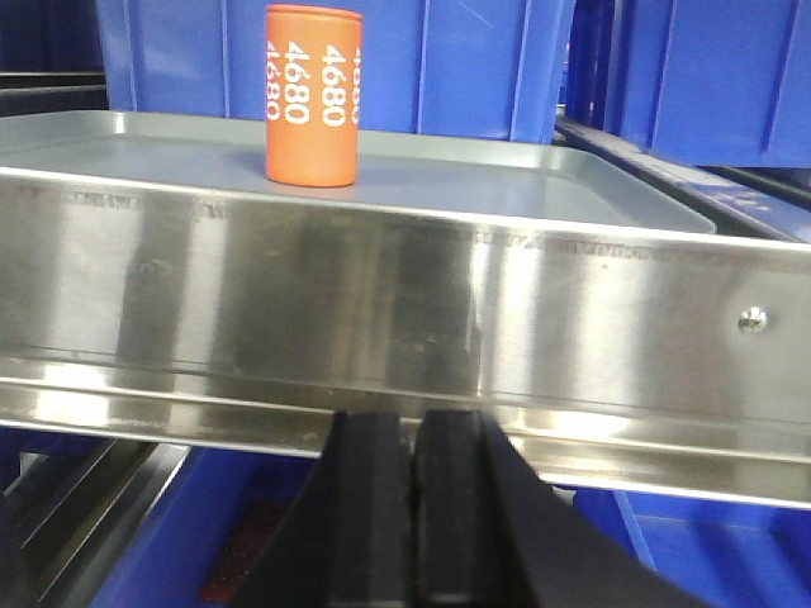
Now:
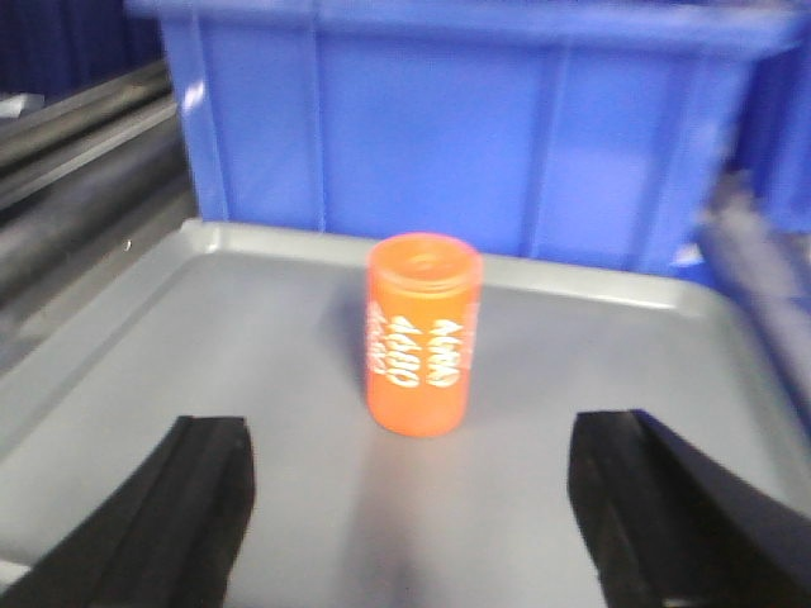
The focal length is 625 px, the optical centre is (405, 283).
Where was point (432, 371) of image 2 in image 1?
[322, 106]
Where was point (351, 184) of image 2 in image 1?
[255, 73]
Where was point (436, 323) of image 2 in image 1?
[323, 49]
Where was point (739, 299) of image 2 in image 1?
[594, 153]
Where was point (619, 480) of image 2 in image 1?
on the gripper
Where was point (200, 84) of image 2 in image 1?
out of view
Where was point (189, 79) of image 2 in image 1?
out of view
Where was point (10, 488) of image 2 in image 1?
out of view
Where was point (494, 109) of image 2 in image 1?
out of view
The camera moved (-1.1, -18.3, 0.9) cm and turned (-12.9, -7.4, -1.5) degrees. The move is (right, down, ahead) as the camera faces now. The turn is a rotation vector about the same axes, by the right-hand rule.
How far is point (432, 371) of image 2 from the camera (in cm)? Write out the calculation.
In image 1: (322, 106)
Lens distortion: small
Without the rotation = (322, 106) rotated by (12.9, 7.4, 1.5) degrees = (407, -58)
Disparity in y = -58 - 371 = -429 px
Pixels from centre = -58 - 283 = -341 px
Depth = (focal length * move down - pixels from centre * move ahead) / disparity = (625 * (-18.3) - (-341) * 0.9) / (-429) = (-11437.5 - (-306.9)) / (-429) = -11130.6 / (-429) = 25.9 cm
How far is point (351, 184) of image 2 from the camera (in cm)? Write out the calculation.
In image 1: (255, 73)
Lens distortion: small
Without the rotation = (255, 73) rotated by (12.9, 7.4, 1.5) degrees = (335, -96)
Disparity in y = -96 - 184 = -280 px
Pixels from centre = -96 - 283 = -379 px
Depth = (focal length * move down - pixels from centre * move ahead) / disparity = (625 * (-18.3) - (-379) * 0.9) / (-280) = (-11437.5 - (-341.1)) / (-280) = -11096.4 / (-280) = 39.6 cm
